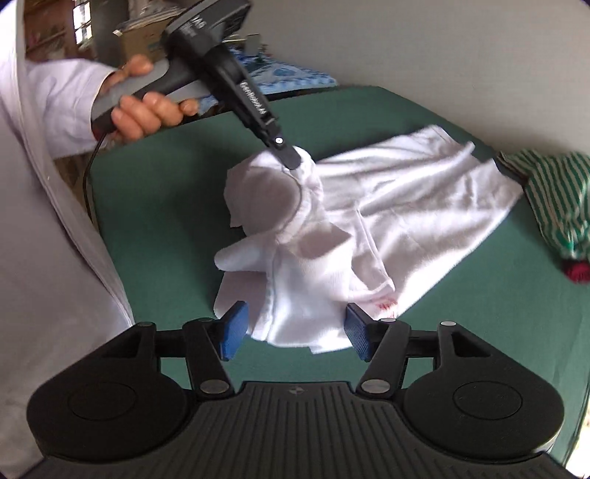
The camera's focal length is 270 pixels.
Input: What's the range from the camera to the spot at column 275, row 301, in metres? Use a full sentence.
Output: The image puts the spot at column 275, row 301 at a depth of 0.154 m.
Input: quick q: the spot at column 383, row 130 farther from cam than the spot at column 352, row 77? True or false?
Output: false
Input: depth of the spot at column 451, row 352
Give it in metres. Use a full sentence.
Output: The depth of the spot at column 451, row 352 is 0.064 m.
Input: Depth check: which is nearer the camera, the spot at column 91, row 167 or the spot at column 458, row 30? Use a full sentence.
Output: Of the spot at column 91, row 167 and the spot at column 458, row 30, nearest the camera position is the spot at column 91, row 167.
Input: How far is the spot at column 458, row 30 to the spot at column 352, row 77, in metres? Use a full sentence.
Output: The spot at column 458, row 30 and the spot at column 352, row 77 sit about 0.399 m from each other.
